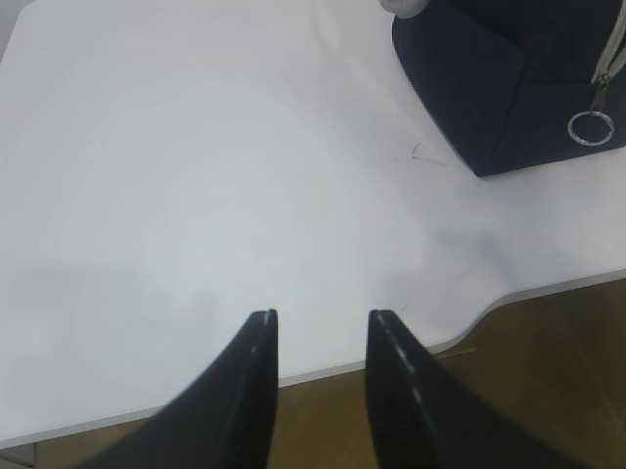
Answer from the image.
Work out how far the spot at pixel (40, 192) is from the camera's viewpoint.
48.2 centimetres.
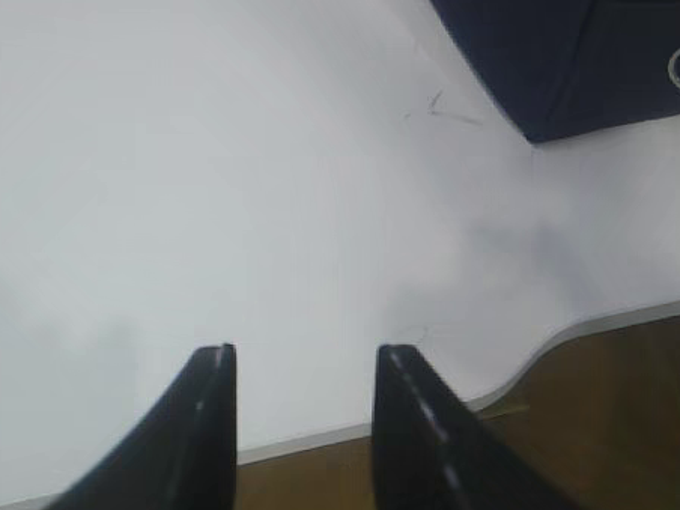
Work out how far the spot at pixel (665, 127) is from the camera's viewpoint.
46.0 centimetres.
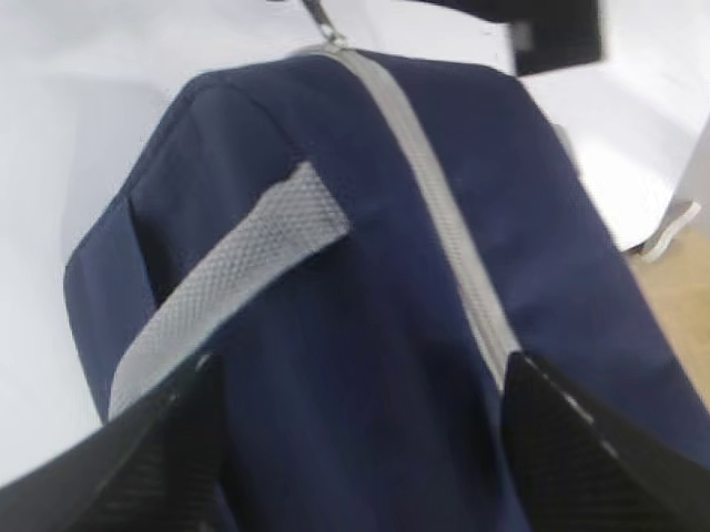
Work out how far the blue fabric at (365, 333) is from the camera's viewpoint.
11.7 centimetres.
